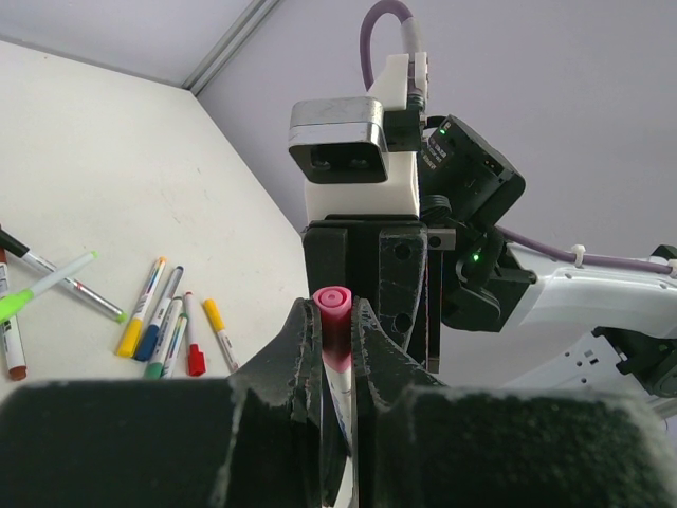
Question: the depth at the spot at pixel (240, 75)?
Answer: Its depth is about 84.6 cm.

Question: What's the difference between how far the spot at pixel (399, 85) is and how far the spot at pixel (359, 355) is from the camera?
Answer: Close to 8.7 cm.

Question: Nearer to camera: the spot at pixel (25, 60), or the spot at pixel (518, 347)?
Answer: The closer one is the spot at pixel (25, 60).

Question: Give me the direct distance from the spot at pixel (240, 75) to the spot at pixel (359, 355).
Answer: Somewhere around 87.5 cm.

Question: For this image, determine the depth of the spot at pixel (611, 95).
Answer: The camera is 64.2 cm from the spot at pixel (611, 95).

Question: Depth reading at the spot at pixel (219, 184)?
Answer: Roughly 70.3 cm.

